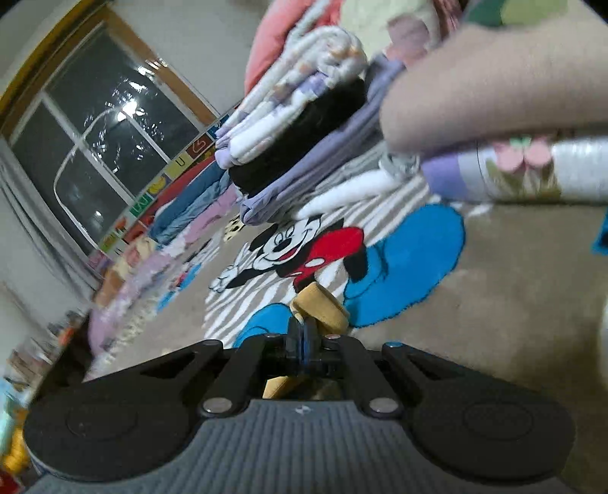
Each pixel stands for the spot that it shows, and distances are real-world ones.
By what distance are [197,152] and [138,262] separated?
2.337 ft

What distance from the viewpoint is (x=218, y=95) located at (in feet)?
4.733

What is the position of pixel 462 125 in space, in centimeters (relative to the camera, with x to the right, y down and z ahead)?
(8.6, -7.0, 12.1)

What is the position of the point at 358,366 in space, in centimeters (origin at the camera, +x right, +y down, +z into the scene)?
(1.6, 3.1, 7.6)

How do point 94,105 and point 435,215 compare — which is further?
point 94,105

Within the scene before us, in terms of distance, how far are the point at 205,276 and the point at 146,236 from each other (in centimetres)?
99.1

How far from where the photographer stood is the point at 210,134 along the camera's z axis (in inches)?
58.44

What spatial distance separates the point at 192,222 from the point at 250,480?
1255 mm

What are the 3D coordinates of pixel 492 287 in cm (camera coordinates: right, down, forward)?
(9.0, 1.4, 11.1)

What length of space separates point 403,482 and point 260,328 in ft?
0.694

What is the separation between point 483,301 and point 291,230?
0.288 meters

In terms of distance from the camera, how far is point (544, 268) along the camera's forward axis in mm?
94

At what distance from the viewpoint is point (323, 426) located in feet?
0.176

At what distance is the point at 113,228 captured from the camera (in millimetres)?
1518

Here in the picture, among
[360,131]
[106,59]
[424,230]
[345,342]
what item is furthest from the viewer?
[106,59]

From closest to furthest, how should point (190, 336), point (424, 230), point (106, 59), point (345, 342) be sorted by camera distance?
point (345, 342) < point (424, 230) < point (190, 336) < point (106, 59)

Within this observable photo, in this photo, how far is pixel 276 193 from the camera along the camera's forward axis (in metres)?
0.342

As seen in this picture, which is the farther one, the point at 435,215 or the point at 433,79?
the point at 435,215

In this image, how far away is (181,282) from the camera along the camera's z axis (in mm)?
674

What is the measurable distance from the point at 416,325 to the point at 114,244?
1.900 metres

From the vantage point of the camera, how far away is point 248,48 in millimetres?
1378

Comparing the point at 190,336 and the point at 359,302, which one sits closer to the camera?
the point at 359,302

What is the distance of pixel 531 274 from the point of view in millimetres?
98
